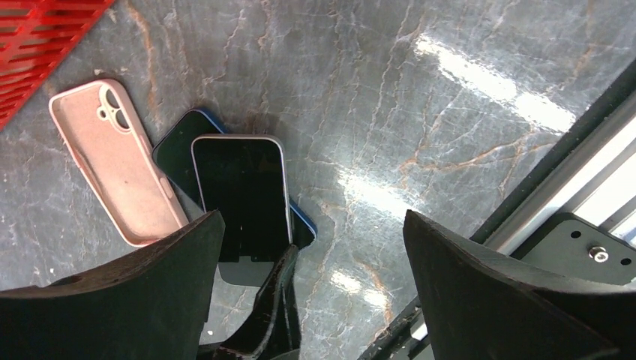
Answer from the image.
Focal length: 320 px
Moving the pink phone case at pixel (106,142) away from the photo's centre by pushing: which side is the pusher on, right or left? Right
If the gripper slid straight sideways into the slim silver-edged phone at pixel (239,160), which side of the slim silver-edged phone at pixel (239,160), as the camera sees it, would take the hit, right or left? Right
